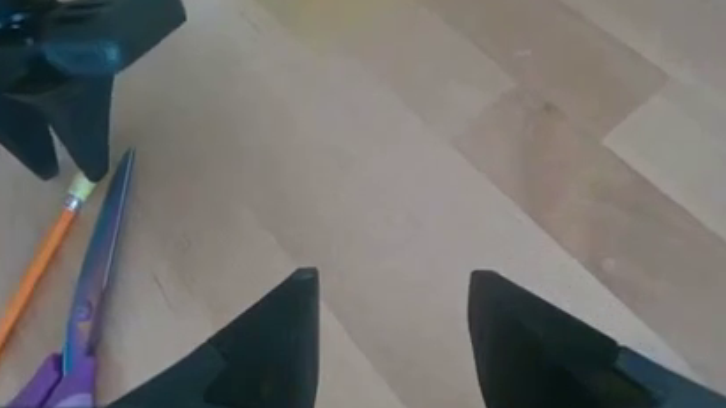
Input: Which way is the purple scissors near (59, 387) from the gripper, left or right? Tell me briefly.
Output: Left, I think.
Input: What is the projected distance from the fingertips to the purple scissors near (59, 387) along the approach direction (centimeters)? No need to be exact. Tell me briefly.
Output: Roughly 12 centimeters ahead of the tips.
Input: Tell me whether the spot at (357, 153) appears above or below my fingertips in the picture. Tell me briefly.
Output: In the picture, the spot at (357, 153) is above the fingertips.
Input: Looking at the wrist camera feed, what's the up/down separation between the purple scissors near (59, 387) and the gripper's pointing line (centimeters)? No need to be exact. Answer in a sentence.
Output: You need 11 centimeters down.
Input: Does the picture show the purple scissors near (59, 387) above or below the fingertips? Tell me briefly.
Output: In the picture, the purple scissors near (59, 387) is below the fingertips.
